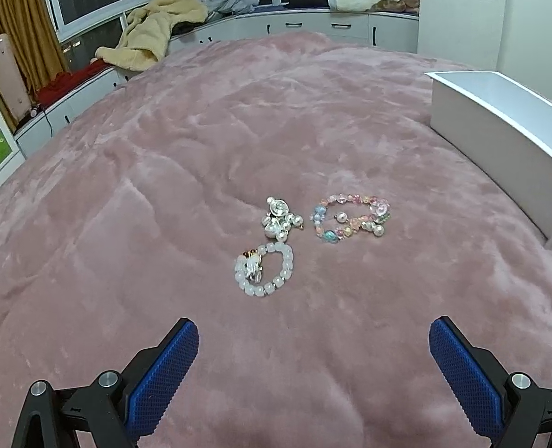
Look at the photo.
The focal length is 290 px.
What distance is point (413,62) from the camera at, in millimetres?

Roughly 600mm.

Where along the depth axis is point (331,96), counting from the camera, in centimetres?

Roughly 49.3cm.

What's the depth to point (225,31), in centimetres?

Roughly 178.6cm.

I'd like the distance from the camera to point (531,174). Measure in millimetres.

Roughly 222mm.

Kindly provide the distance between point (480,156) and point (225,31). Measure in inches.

Roughly 83.6in.

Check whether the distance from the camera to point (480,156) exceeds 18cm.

Yes.

